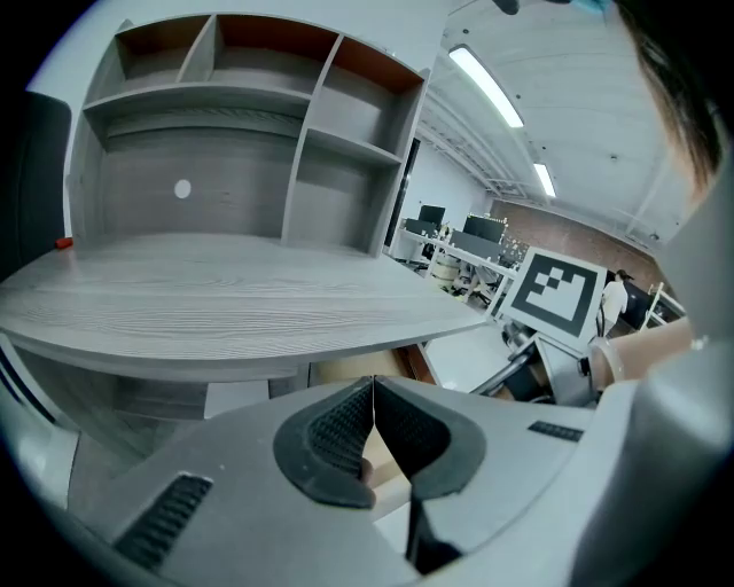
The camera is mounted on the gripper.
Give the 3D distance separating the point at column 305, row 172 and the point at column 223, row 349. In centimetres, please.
Looks like 48.9 centimetres.
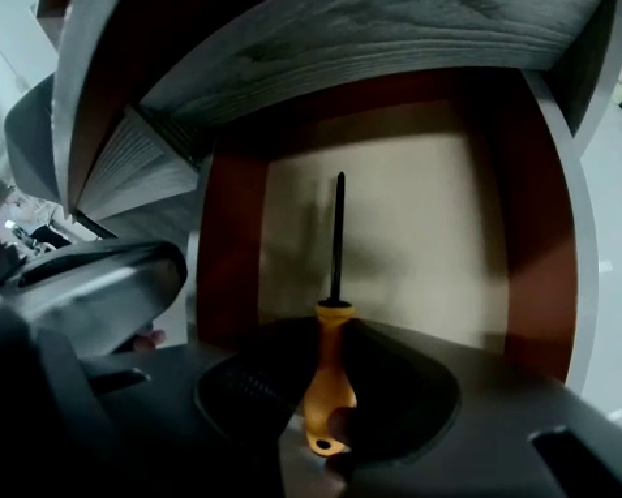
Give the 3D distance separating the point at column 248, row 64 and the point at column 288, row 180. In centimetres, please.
Looks like 9.5 centimetres.
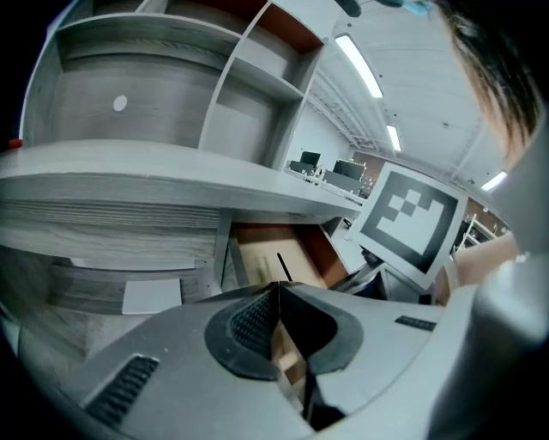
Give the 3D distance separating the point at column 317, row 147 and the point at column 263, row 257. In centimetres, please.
Looks like 433.0 centimetres.
